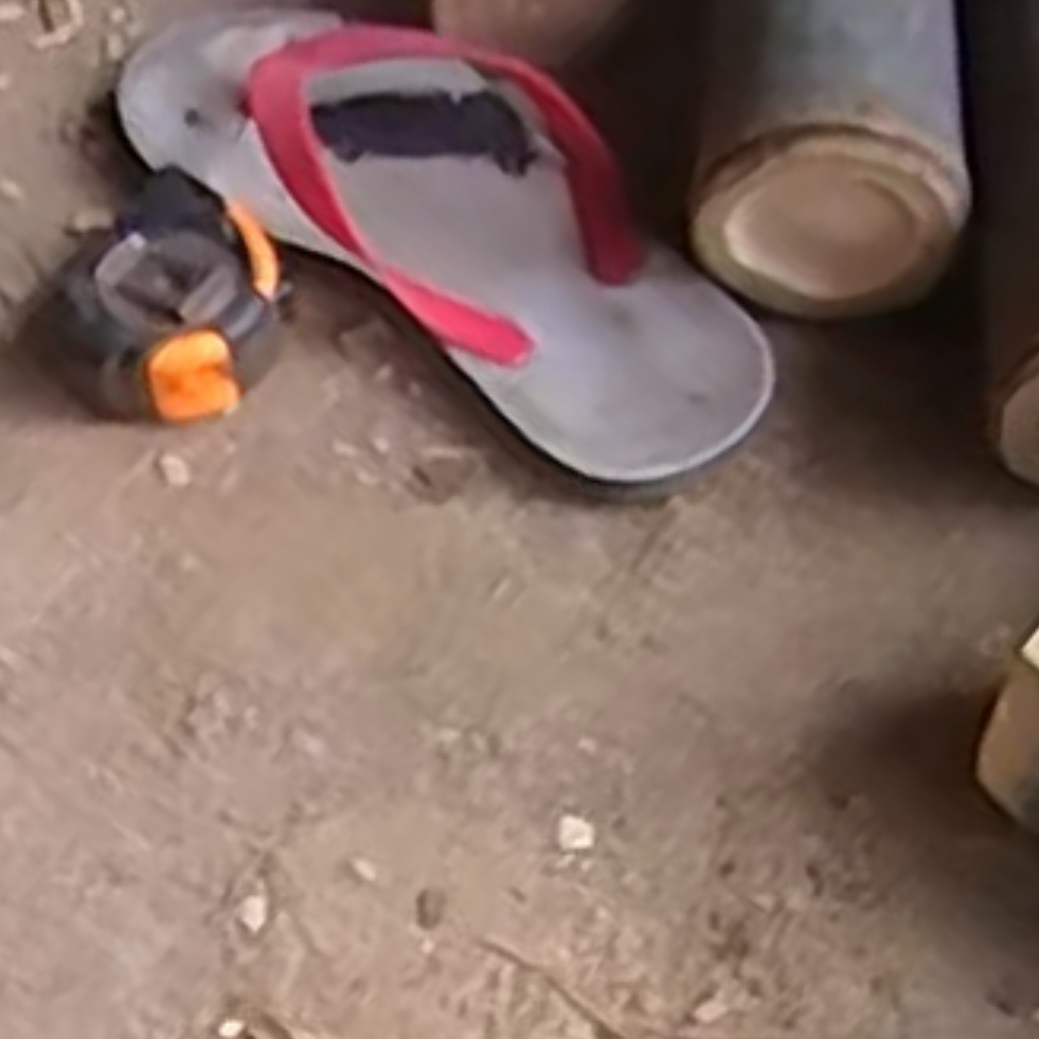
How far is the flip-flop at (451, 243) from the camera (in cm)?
60.4
